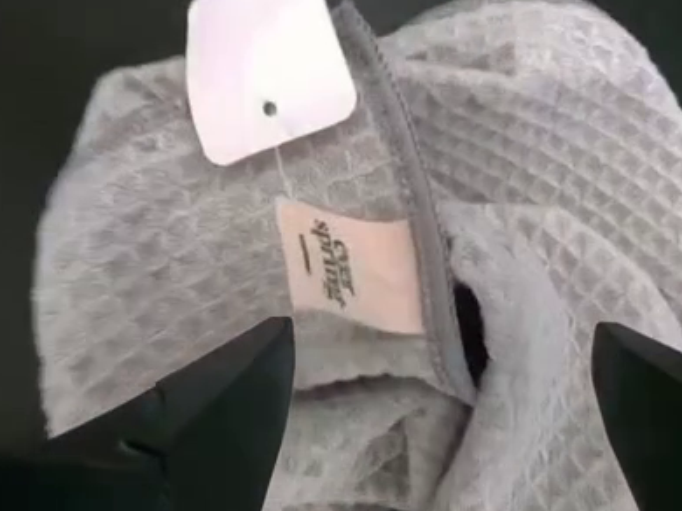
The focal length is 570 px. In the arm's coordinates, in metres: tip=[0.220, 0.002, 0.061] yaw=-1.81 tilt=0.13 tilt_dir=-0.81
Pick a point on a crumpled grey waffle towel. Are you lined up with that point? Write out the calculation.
Crumpled grey waffle towel: at (411, 188)
Going straight down, the gripper lands at: (443, 323)
Gap right in the image ≈ -0.006 m
Gap up in the image ≈ 0.027 m
Image right, in the arm's axes = (cos(yaw), sin(yaw)) = (cos(-1.81), sin(-1.81)) = (-0.237, -0.972)
Image up, in the arm's axes = (-sin(yaw), cos(yaw)) = (0.972, -0.237)
Move = gap right * image right + gap up * image up = -0.006 * (-0.237, -0.972) + 0.027 * (0.972, -0.237) = (0.028, -0.001) m
Target = tip + move = (0.220, 0.002) + (0.028, -0.001) = (0.248, 0.001) m
Distance to move = sqrt(0.028^2 + (-0.001)^2) = 0.028 m
Lined up (within 0.02 m)? 0.028 >= 0.02, so no
